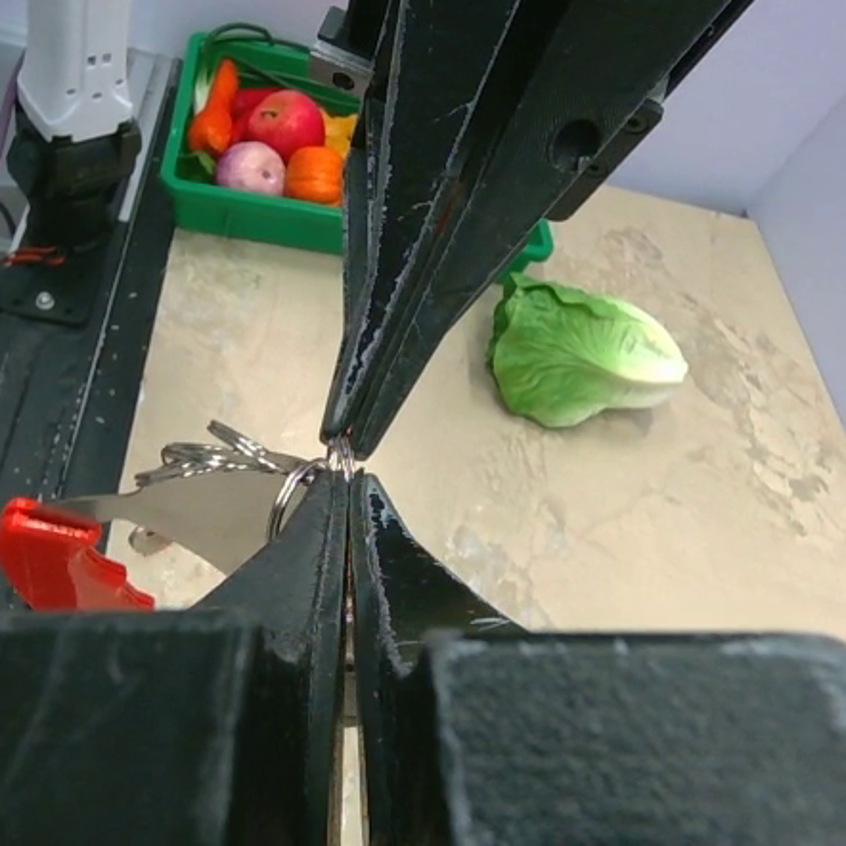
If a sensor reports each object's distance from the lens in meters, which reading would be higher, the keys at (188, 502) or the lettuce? The lettuce.
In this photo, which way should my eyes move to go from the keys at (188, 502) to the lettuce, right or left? Right.
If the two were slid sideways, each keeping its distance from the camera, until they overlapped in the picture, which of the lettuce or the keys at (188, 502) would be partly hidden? The lettuce.
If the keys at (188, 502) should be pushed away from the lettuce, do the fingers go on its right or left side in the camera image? Right.
